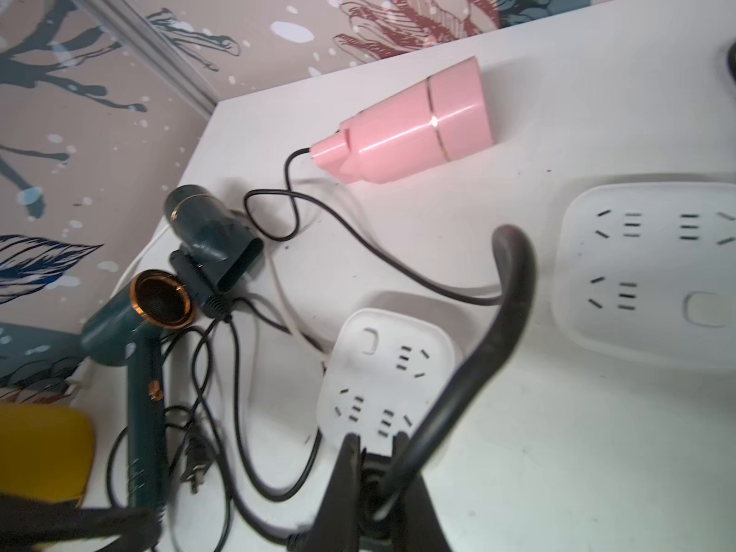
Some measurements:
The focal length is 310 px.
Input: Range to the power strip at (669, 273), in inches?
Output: about 6.4 in
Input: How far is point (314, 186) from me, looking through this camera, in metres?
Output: about 0.376 m
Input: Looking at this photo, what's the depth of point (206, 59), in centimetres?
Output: about 54.5 cm
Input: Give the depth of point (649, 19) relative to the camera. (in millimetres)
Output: about 246 mm
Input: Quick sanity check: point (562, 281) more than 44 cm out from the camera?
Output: no
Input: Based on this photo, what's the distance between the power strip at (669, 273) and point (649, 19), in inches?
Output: about 8.8 in
